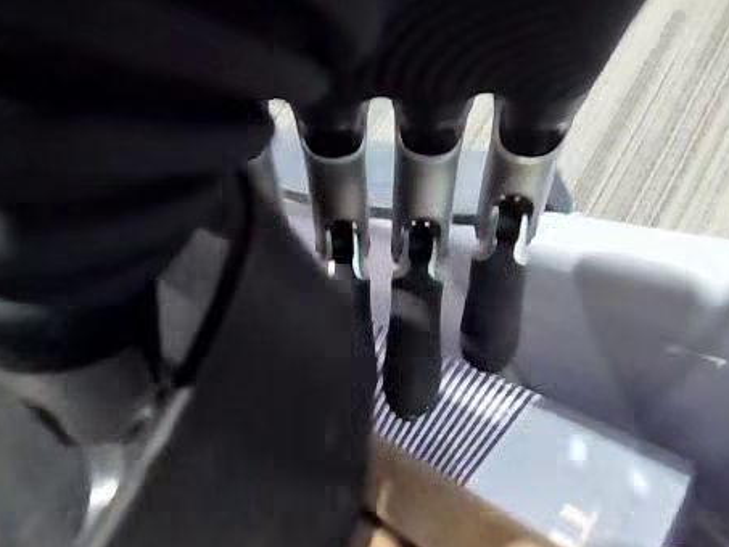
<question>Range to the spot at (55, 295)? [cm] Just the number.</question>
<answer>6.0</answer>
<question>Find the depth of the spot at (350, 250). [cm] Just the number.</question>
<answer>13.0</answer>
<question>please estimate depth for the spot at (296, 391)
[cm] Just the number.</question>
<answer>8.6</answer>
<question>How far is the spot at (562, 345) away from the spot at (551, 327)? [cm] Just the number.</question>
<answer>0.7</answer>
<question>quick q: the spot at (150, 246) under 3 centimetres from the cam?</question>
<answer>no</answer>
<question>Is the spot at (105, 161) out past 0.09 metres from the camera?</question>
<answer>no</answer>
